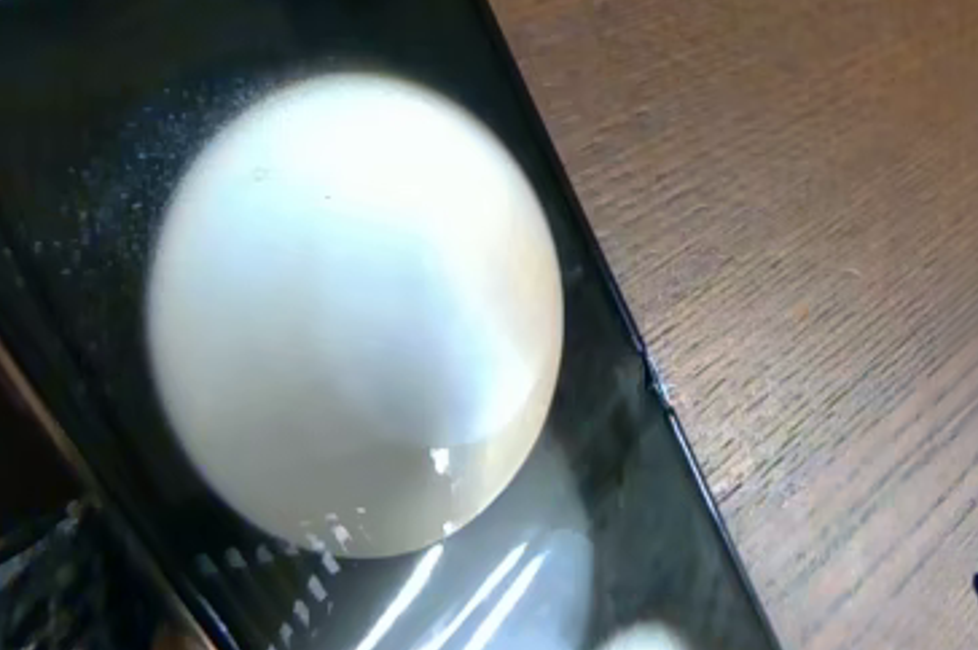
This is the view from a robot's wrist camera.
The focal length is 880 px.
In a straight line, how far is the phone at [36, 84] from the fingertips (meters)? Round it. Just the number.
0.07
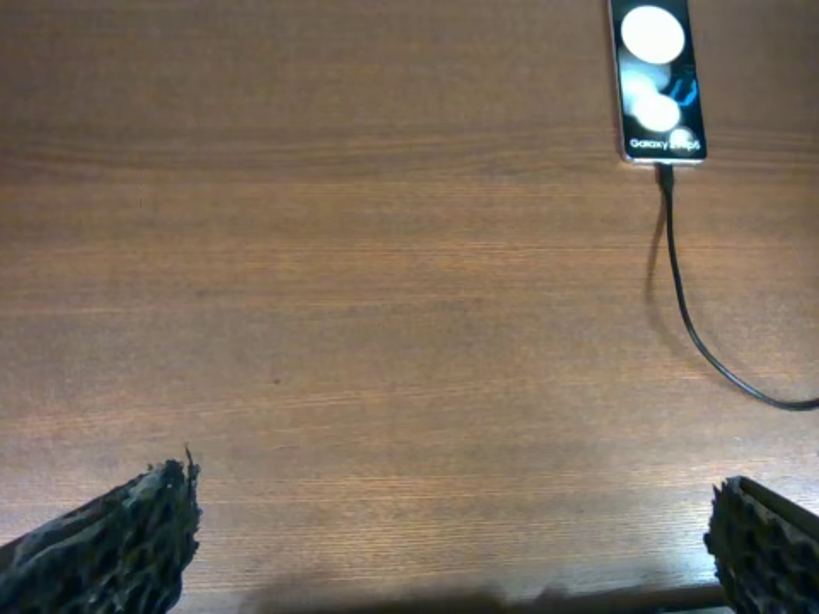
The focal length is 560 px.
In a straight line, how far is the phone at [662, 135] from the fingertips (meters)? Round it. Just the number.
0.43
